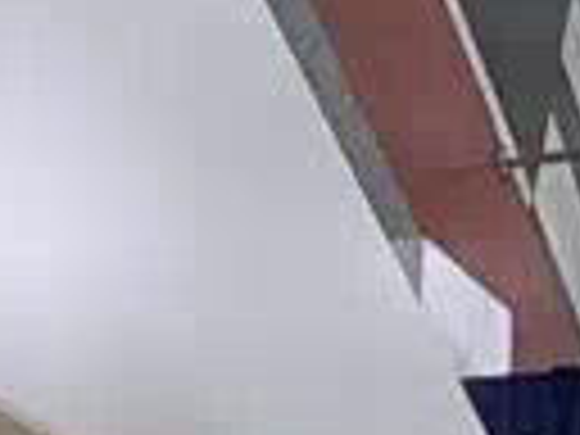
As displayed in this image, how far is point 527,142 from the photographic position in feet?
12.897

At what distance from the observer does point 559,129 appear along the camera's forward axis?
432.3 centimetres

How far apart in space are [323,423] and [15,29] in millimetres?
279

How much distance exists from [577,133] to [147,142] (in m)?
4.375

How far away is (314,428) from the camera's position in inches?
20.73

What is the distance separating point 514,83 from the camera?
3.867 metres

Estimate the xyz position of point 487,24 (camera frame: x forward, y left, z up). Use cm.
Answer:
(366.7, -66.4, 67.9)

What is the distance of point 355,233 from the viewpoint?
59.5 cm

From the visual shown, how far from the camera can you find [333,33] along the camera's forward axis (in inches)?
100.63

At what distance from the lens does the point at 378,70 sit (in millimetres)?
2779

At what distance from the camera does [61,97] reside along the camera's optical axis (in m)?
0.374

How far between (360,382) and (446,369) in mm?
129

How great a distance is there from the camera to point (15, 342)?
33.9 cm

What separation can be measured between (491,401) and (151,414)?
1.873 metres

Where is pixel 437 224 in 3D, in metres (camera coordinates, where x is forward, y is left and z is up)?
(3.029, -0.407, -0.019)

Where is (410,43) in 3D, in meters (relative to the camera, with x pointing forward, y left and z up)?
(3.001, -0.331, 0.511)

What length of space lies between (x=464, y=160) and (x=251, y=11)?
2.841m
